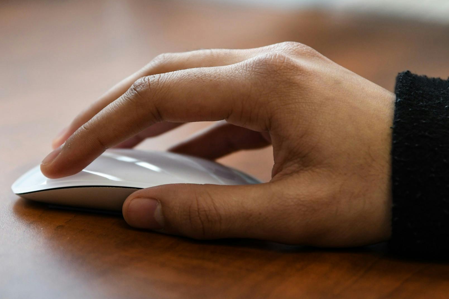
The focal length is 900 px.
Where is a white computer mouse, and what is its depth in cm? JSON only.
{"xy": [124, 178], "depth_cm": 38.7}
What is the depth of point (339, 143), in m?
0.365
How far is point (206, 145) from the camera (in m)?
0.457
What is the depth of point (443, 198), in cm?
35.2
